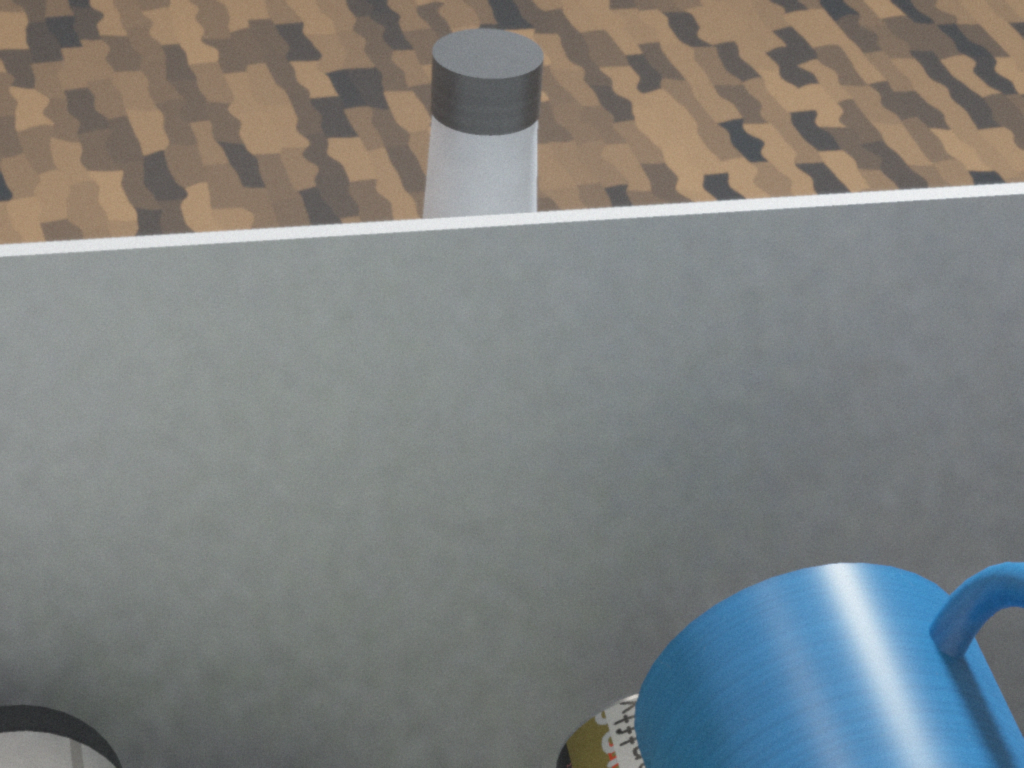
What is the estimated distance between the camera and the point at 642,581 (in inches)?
27.14

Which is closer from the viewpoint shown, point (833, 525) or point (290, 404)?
point (290, 404)

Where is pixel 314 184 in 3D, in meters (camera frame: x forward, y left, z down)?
(2.306, 0.183, -0.185)

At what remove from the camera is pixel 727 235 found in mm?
631

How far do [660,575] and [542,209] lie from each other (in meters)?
1.614

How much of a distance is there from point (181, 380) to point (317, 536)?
6.3cm

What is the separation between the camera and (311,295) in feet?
2.018

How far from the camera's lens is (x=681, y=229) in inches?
24.68

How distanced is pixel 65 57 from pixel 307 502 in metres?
1.918

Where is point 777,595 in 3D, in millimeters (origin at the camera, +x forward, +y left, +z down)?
(568, -61, 48)

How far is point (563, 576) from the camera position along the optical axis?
0.682m

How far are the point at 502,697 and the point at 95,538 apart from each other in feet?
0.427

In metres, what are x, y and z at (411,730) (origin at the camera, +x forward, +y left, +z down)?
(0.703, 0.028, 0.098)

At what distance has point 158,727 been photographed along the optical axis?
68.3cm

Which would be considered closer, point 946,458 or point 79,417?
point 79,417

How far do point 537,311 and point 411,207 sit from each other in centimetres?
165.7

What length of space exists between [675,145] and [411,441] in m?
1.785

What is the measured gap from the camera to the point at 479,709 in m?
0.703

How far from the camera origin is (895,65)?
101.32 inches

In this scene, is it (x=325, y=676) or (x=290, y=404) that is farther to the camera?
(x=325, y=676)

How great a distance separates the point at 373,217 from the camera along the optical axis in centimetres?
226.1
